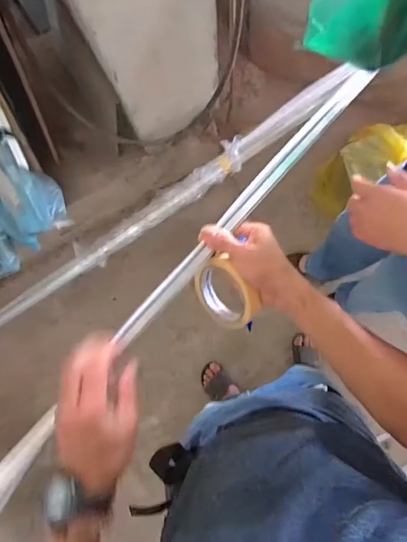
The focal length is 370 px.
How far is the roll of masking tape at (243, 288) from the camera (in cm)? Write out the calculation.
Opposite edges: (203, 267), (252, 327)
Real size ≈ 10.1 cm
Size in the image = √((252 − 203)² + (327 − 267)²) = 77 px
Depth = focal length × real size / size in the image = 370 × 10.1 / 77 = 48.5 cm
